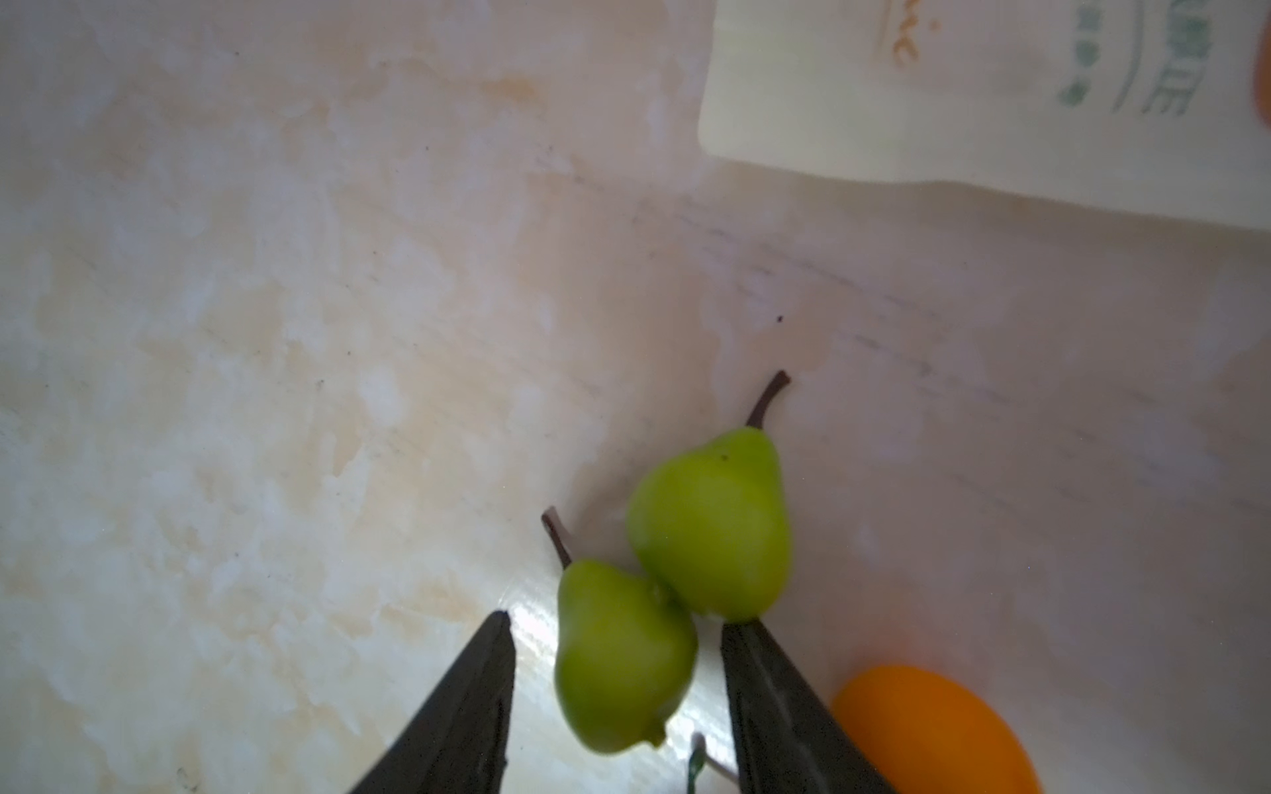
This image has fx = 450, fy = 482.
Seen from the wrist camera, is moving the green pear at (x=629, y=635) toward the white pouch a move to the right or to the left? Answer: right
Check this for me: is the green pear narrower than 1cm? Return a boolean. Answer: false
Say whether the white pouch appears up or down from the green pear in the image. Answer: up
